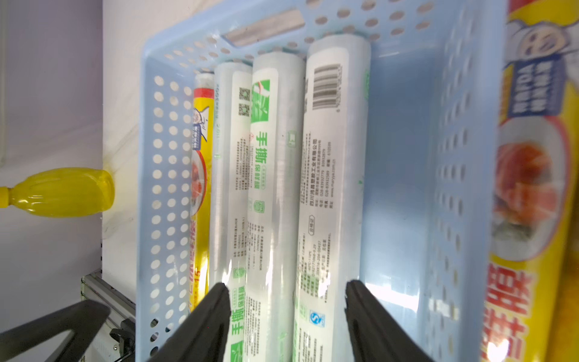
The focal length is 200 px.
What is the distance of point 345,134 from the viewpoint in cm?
14.0

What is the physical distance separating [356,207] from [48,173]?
1.652ft

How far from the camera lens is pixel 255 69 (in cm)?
17.4

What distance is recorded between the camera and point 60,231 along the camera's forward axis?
0.451 metres

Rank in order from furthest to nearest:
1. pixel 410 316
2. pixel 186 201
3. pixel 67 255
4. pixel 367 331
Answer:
pixel 67 255
pixel 186 201
pixel 410 316
pixel 367 331

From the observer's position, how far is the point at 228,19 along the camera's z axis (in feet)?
0.484

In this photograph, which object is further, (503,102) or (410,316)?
(410,316)

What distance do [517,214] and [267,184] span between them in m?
0.153

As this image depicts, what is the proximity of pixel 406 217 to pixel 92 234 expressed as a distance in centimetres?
67.0

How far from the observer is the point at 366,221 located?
17.5 centimetres

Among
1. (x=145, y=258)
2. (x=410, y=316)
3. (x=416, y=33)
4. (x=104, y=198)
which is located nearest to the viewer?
(x=416, y=33)

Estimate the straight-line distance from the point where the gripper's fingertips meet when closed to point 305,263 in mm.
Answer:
64

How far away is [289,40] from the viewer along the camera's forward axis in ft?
0.538

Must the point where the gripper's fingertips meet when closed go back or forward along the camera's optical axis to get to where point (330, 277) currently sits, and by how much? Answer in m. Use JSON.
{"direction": "forward", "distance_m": 0.053}

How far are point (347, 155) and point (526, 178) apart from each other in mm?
90

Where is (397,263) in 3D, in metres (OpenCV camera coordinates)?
(0.090, 0.065, 0.164)

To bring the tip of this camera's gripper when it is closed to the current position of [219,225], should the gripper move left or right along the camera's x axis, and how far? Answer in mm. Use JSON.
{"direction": "left", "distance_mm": 68}

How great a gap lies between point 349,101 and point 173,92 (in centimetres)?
19.5

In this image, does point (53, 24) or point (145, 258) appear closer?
point (145, 258)

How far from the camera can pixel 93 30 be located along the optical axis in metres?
0.487

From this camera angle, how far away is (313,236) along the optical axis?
0.500ft

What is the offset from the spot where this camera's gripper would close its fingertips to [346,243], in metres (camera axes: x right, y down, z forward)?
(0.043, -0.007, 0.050)

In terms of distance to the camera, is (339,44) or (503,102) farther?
(339,44)

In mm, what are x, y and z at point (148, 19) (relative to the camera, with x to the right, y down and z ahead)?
(-235, -252, 346)

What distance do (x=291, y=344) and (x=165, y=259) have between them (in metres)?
0.158

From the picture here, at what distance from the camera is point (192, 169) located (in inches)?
9.16

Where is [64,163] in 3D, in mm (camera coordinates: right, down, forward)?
(-492, -30, 449)
